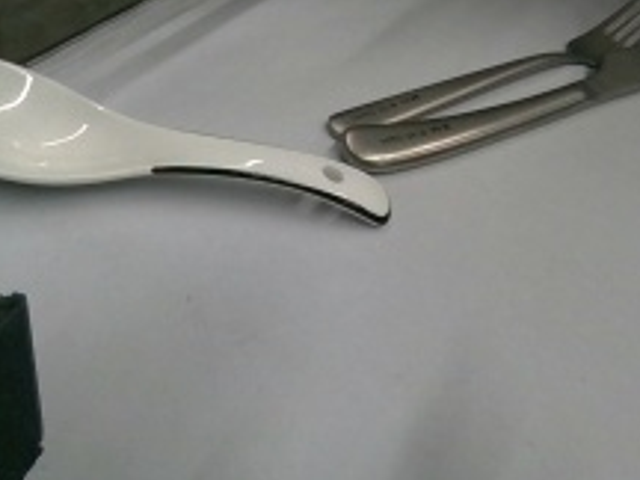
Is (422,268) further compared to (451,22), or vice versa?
(451,22)

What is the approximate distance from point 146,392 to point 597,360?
11.8cm

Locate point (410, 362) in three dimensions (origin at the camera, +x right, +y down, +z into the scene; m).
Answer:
(0.023, 0.031, 0.162)

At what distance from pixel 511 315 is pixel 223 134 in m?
0.104

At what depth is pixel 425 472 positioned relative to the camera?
0.143 meters

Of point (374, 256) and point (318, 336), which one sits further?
point (374, 256)

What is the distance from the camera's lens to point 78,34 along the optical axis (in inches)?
9.02

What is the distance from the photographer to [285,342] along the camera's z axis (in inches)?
6.28

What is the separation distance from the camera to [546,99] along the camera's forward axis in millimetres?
246

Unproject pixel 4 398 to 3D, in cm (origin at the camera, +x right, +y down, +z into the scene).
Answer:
(-3.7, 1.8, 7.2)

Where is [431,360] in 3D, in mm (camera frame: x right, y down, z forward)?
(28, 31, 164)

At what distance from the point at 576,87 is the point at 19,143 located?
0.665ft

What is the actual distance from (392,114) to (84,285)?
120 millimetres

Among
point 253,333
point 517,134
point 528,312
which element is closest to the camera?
point 253,333

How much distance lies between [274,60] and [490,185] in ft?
0.300

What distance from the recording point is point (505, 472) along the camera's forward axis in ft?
0.481

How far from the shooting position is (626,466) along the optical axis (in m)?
0.153

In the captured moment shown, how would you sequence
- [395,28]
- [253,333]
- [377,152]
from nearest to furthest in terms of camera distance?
[253,333], [377,152], [395,28]

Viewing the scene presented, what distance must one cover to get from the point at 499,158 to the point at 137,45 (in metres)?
0.134

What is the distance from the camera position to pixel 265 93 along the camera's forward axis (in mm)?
228

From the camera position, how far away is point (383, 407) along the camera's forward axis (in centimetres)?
15.2

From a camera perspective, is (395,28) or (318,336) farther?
(395,28)

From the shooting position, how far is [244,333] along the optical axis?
15.9cm
